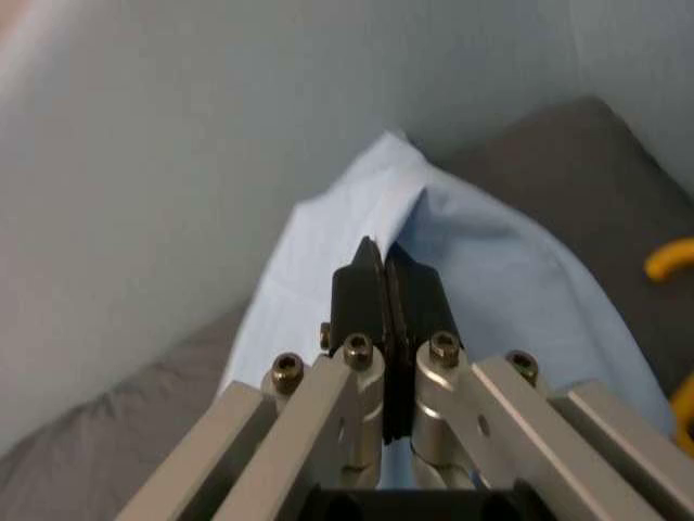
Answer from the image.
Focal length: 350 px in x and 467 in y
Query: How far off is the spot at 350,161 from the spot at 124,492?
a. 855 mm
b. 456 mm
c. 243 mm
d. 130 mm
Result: b.
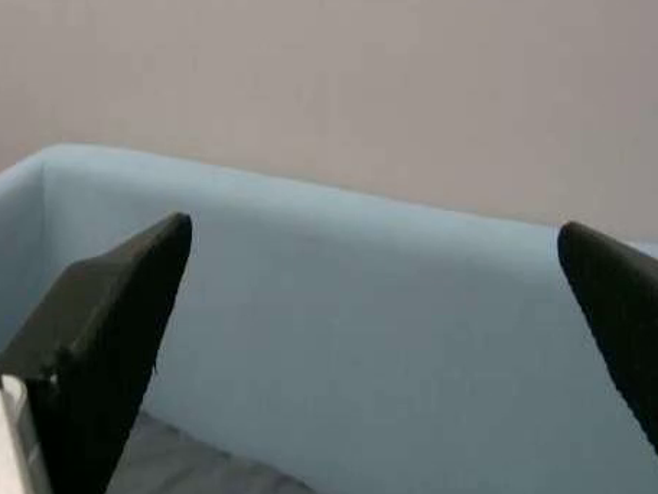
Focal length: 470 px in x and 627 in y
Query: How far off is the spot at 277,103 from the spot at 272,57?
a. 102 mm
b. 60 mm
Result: b.
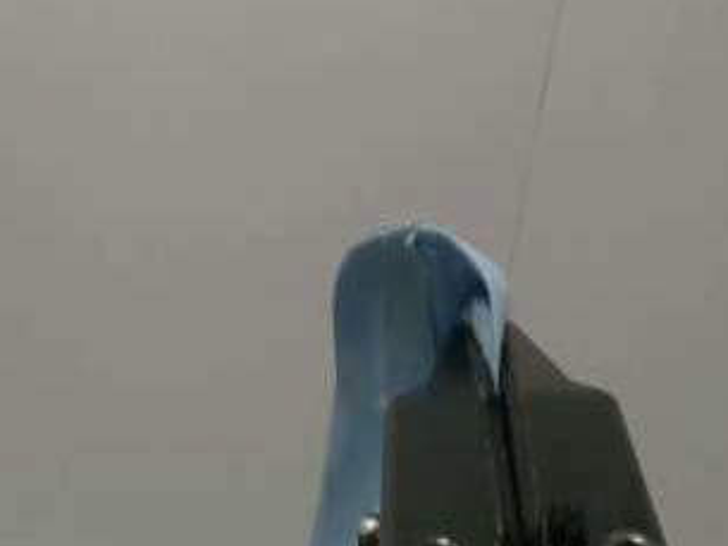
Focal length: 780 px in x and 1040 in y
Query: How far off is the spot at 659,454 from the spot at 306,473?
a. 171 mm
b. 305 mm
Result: b.
